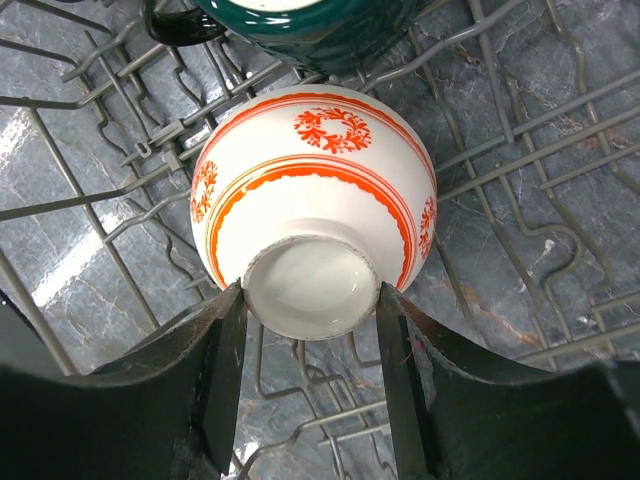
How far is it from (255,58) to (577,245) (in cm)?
19.4

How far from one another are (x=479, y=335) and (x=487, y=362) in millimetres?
158

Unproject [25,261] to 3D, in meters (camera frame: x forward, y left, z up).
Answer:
(0.283, 0.215, -0.015)

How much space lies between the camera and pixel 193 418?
0.271 feet

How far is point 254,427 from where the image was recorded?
277 millimetres

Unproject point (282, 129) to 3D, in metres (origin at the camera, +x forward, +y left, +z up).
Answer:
(0.138, 0.013, 0.039)

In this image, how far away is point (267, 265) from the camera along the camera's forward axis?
13.2 cm

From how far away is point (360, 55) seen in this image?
0.161m

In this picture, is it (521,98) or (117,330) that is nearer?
(521,98)

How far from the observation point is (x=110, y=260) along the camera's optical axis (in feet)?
0.870

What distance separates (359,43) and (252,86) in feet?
0.291

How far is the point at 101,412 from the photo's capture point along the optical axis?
0.048 meters

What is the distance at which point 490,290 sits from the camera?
214 mm

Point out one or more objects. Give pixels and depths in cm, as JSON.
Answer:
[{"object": "mug", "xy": [310, 25], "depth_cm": 11.4}]

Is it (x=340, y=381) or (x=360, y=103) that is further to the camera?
(x=340, y=381)

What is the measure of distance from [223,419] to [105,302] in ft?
0.691

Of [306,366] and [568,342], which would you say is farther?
[306,366]

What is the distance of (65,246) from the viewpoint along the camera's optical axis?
0.271 meters
